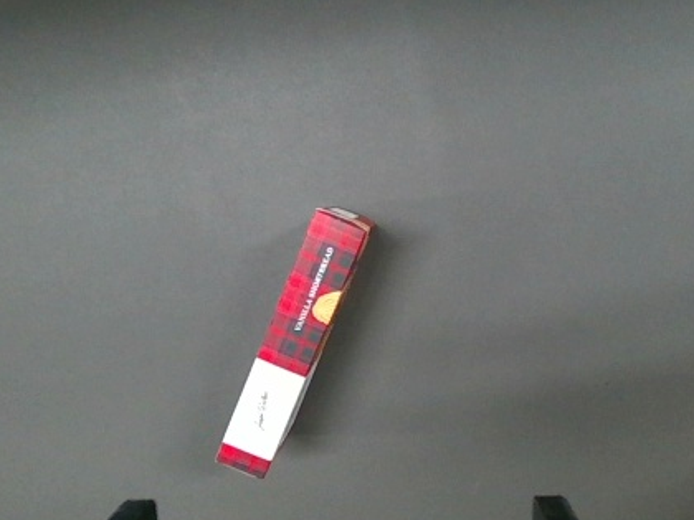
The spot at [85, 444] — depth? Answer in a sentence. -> The spot at [85, 444] sits about 0.592 m away.
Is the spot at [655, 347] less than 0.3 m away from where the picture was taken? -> nope
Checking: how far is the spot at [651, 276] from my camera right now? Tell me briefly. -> Around 0.530 m.
